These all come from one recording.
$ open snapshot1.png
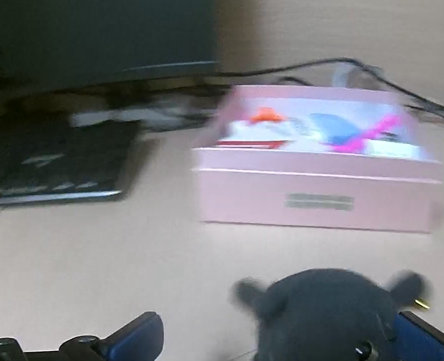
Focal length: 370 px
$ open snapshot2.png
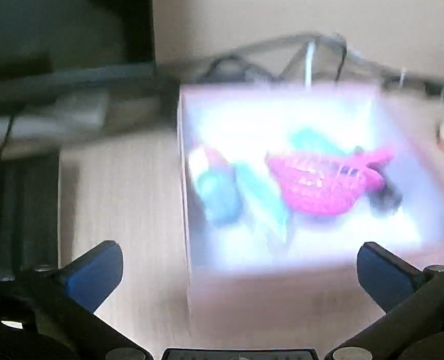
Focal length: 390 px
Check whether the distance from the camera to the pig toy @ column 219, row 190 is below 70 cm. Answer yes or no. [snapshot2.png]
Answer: Yes
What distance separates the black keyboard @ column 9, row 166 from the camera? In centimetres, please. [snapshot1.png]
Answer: That's 40.2 cm.
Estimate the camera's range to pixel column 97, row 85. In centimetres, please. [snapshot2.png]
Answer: 29.7 cm, roughly.
